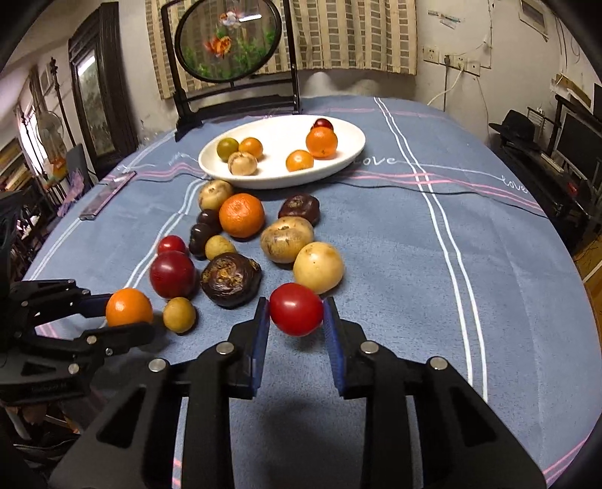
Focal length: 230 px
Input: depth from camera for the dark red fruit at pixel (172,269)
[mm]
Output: 161 millimeters
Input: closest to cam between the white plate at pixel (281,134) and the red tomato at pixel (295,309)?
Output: the red tomato
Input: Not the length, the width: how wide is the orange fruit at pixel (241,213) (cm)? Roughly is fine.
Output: 4 centimeters
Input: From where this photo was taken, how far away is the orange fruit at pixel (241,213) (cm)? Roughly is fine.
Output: 21 centimeters
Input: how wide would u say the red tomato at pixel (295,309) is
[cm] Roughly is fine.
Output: 3 centimeters
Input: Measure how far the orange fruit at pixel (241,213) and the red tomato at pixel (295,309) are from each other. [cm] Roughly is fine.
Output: 12 centimeters
